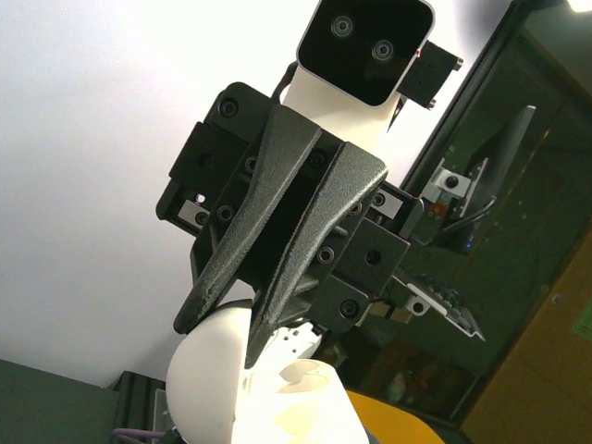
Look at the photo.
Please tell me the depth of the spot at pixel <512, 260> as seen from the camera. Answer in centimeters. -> 325.0 centimeters
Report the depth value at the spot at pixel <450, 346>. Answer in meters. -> 3.335 meters
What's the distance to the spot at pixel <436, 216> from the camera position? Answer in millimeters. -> 751 millimeters
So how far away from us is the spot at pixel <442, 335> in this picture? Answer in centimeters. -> 327.9 centimeters
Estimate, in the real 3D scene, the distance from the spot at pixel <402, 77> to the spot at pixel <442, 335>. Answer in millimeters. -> 3473 millimeters
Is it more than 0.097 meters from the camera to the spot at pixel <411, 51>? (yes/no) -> Yes
